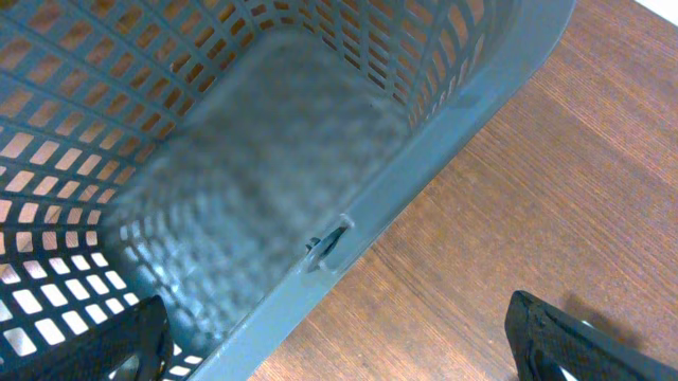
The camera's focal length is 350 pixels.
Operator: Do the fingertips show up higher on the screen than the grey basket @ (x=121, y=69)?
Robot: no
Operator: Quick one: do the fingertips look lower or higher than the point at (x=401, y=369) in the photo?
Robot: higher
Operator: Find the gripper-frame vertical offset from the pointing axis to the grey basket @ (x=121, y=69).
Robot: 1.4 in up
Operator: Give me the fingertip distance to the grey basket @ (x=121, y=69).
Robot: 13.1 in
